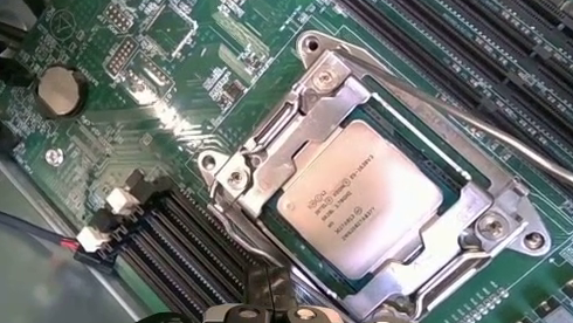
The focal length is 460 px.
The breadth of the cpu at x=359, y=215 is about 0.043 m.
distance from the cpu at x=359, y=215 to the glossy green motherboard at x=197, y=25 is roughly 0.090 m
